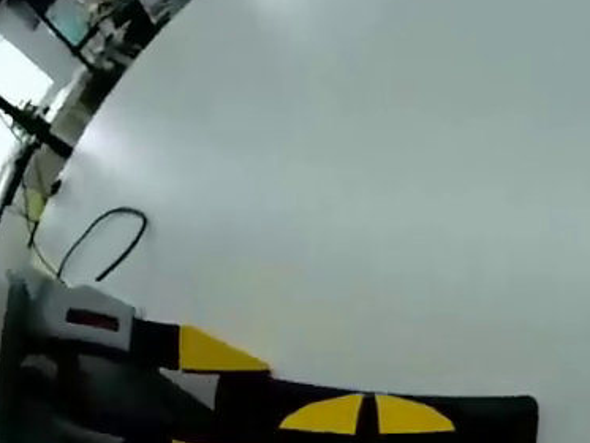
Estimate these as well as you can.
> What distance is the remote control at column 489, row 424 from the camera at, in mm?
It's about 93 mm away.
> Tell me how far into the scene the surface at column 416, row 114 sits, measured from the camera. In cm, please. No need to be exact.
Estimated at 19 cm.
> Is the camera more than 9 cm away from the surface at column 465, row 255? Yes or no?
yes
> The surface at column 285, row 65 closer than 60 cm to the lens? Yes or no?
yes
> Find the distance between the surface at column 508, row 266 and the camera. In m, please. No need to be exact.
Roughly 0.12 m from the viewpoint.
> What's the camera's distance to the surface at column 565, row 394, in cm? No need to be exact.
I'd estimate 9 cm.
